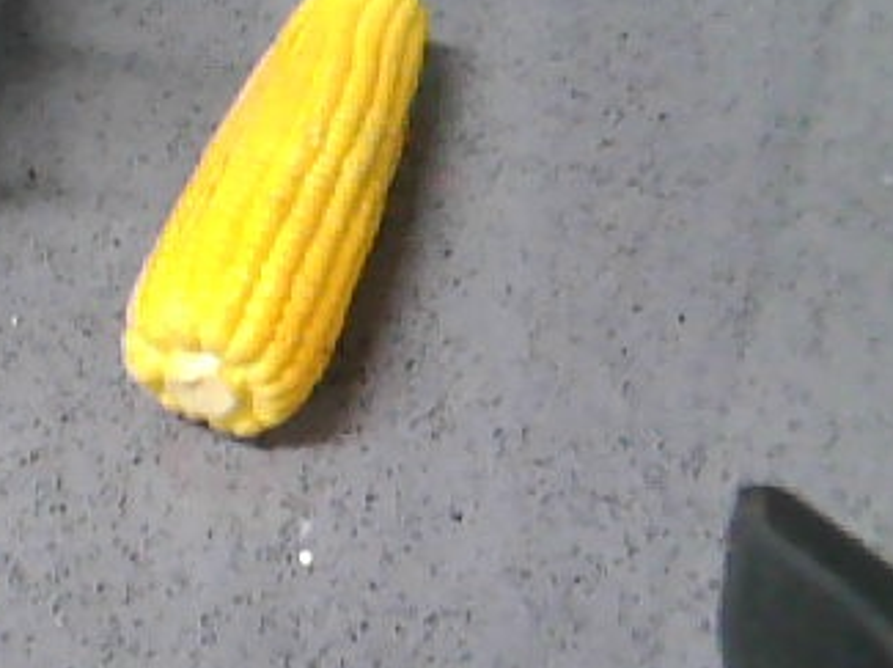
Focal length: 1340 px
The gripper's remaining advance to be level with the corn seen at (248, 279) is 18.7 cm.
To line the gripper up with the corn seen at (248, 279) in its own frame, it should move 0.5 cm left and 5.0 cm down.
